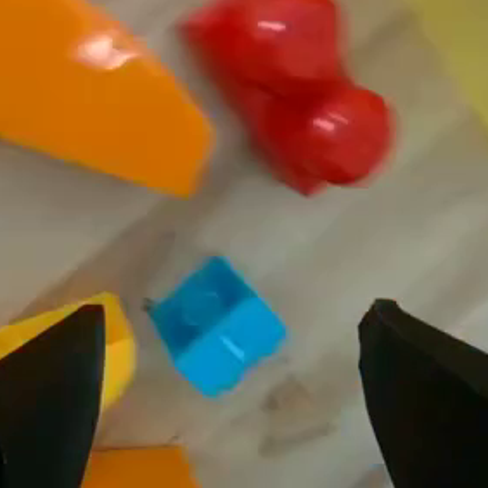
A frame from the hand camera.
Prompt: With pixel rows counted downward from the top edge, which has the larger row number, the red brick at x=288, y=75 or the blue brick at x=215, y=322?
A) the blue brick B) the red brick
Response: A

Prompt: If you crop this photo from the top edge downward, is the blue brick at x=215, y=322 the last of the two to be cut away, compared with the red brick at x=288, y=75?
A) no B) yes
Response: B

